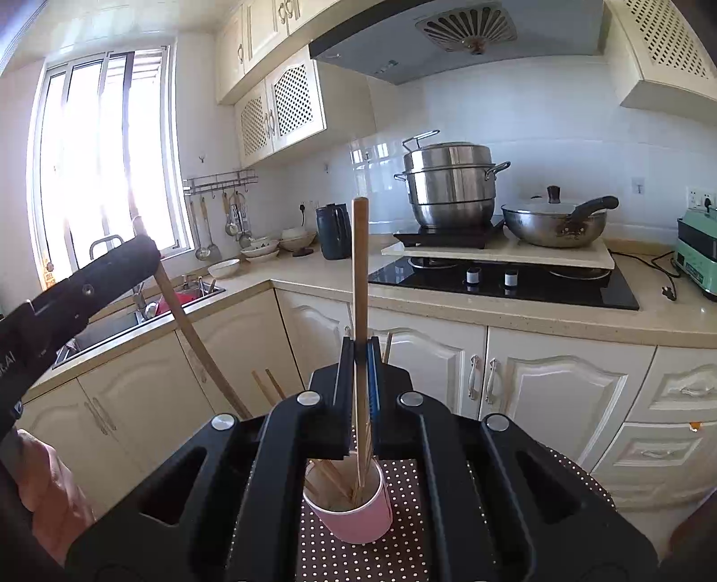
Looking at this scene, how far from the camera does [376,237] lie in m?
1.361

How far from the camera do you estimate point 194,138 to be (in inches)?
47.21

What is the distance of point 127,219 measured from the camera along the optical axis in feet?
3.448

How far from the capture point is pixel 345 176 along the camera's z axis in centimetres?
140.2

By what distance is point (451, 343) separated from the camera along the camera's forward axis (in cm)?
61.8

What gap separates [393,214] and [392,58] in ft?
2.389

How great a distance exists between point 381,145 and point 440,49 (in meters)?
0.568

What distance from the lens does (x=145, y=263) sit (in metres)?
0.089

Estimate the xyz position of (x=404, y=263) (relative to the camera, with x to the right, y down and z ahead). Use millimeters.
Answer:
(148, -43, 926)

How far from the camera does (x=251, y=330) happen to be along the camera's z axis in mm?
994

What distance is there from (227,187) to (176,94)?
69.2cm

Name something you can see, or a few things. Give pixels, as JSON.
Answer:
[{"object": "dotted cloth", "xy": [358, 563]}]

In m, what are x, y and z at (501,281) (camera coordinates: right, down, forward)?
(0.351, 0.014, 0.630)

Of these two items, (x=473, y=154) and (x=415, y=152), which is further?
(x=415, y=152)

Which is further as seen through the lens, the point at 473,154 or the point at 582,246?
the point at 473,154

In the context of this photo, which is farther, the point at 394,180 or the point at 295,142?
the point at 394,180

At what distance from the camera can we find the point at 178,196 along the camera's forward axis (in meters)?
1.225

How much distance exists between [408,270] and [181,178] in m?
1.265
